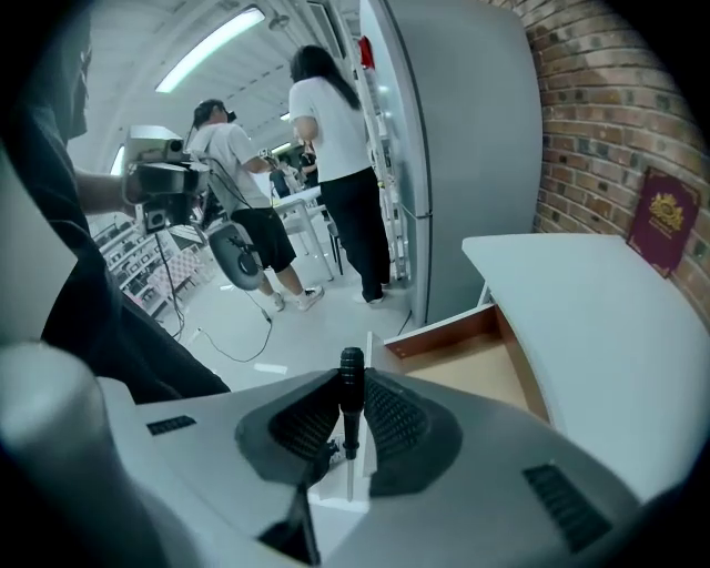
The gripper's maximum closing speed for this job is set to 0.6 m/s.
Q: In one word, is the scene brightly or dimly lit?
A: Brightly.
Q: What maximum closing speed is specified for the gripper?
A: The specified maximum closing speed is 0.6 m/s.
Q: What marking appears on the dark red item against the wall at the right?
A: It bears a gold emblem.
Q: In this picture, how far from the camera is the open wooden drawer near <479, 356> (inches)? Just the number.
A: 12.4
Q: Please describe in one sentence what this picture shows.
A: A gripper holds a black-handled screwdriver near an open drawer, while several people stand in a bright room beyond.
